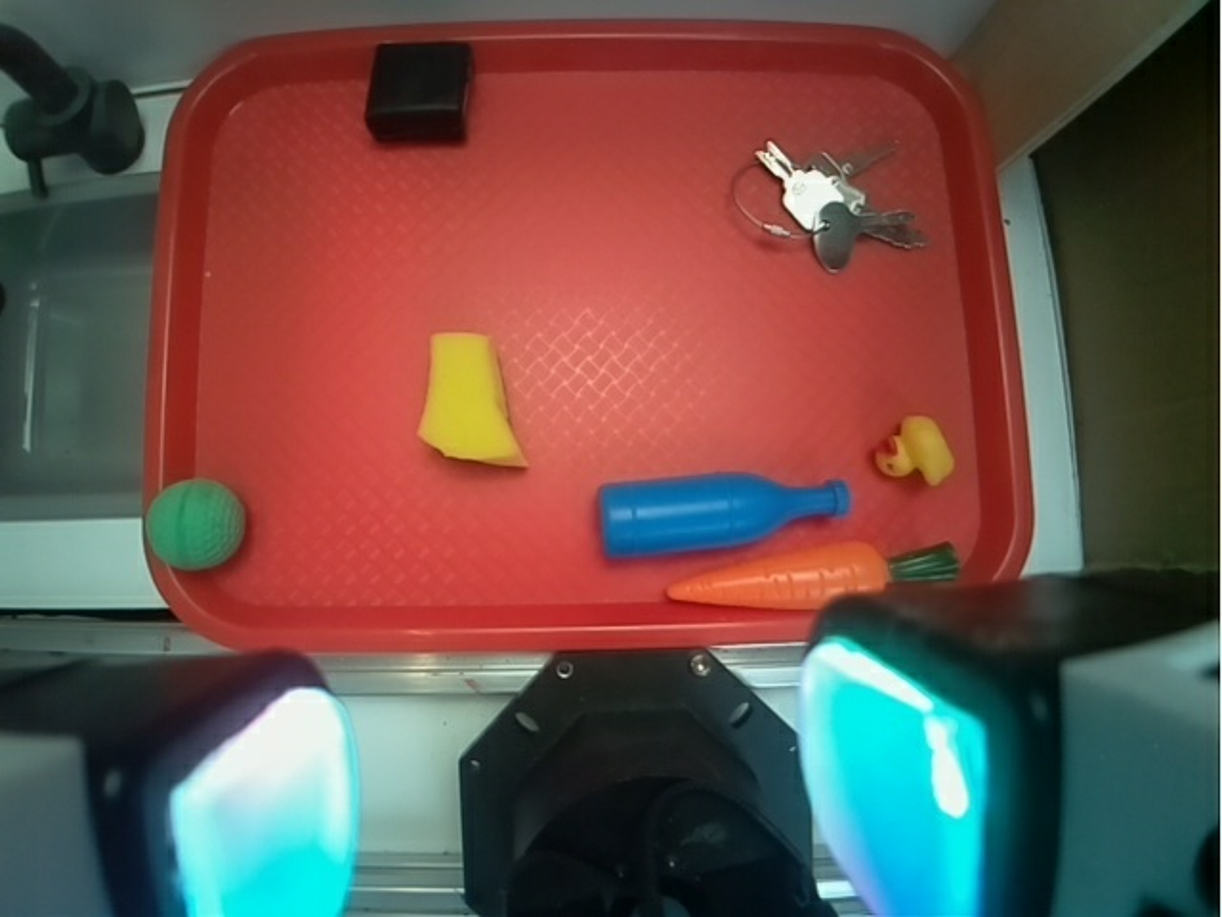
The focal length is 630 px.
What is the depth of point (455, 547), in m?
0.278
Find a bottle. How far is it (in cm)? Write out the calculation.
Location: (707, 512)
Edges: (602, 522), (851, 499)
Size in pixels = sqrt((851 - 602)**2 + (522 - 499)**2) = 250 px
Physical size ~ 10.8 cm
Distance from the camera = focal length * physical size / size in pixels = 630 * 10.8 / 250 = 27.2 cm
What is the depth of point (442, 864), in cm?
26.9
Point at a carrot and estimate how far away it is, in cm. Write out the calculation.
Location: (783, 574)
Edges: (696, 603), (954, 549)
Size in pixels = sqrt((954 - 696)**2 + (603 - 549)**2) = 264 px
Physical size ~ 11.7 cm
Distance from the camera = focal length * physical size / size in pixels = 630 * 11.7 / 264 = 27.9 cm
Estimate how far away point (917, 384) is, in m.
0.289
